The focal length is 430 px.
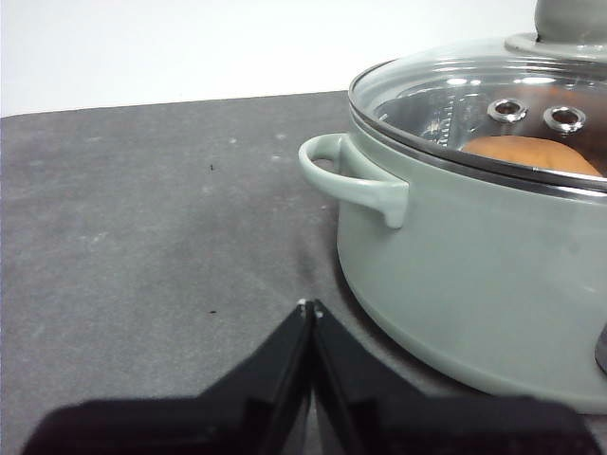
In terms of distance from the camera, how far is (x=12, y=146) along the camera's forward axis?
1.869 ft

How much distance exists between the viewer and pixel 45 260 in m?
0.360

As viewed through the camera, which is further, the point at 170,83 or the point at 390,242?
the point at 170,83

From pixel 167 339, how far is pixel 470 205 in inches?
8.31

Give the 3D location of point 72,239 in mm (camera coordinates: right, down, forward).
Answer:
(-211, 10, 384)

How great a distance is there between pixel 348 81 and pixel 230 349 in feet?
1.995

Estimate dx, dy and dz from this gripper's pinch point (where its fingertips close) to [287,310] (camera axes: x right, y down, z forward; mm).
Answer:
(-16, 33, 177)

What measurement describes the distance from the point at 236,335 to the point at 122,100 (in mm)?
564

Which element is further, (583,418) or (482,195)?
(583,418)

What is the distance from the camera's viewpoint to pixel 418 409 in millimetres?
55

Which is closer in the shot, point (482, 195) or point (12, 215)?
point (482, 195)

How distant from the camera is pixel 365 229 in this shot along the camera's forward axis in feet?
0.796

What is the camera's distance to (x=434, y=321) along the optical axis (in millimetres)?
226

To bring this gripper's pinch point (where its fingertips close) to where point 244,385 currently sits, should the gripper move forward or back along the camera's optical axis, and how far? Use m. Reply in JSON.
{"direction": "back", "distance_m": 0.050}

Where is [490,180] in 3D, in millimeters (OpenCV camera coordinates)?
(74, -20, 178)

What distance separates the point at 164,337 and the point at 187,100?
538 millimetres

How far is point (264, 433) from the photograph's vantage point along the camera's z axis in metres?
0.068

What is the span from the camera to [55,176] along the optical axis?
49.2 cm

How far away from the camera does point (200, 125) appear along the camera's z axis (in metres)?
0.625

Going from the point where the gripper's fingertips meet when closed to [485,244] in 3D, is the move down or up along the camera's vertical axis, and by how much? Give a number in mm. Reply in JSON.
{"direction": "up", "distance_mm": 20}

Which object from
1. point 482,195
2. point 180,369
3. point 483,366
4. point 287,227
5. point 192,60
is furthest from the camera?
point 192,60

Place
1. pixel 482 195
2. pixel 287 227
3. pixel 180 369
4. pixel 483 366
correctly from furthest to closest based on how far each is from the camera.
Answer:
pixel 287 227 > pixel 180 369 > pixel 483 366 > pixel 482 195

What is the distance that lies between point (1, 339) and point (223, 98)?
54.2 centimetres

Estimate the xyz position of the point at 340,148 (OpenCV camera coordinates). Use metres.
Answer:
(0.017, -0.046, 0.250)

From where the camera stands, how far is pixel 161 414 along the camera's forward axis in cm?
5.5

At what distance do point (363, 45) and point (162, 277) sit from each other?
57.2 centimetres

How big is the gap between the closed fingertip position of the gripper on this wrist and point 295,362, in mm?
38
